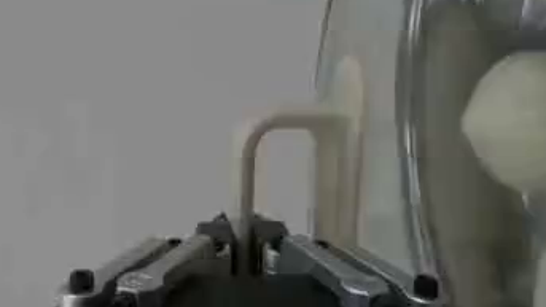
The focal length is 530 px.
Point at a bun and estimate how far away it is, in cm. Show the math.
Pixel: (529, 121)
Edge pixels: (530, 51), (530, 193)
Apparent size = 193 - 51 = 142 px
Real size: about 7.3 cm
Distance from the camera = focal length * real size / apparent size = 530 * 7.3 / 142 = 27.2 cm
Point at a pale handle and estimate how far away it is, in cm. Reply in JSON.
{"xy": [288, 159], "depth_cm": 53.3}
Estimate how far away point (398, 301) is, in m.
0.126
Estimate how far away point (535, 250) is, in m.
0.277
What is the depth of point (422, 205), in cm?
30.4
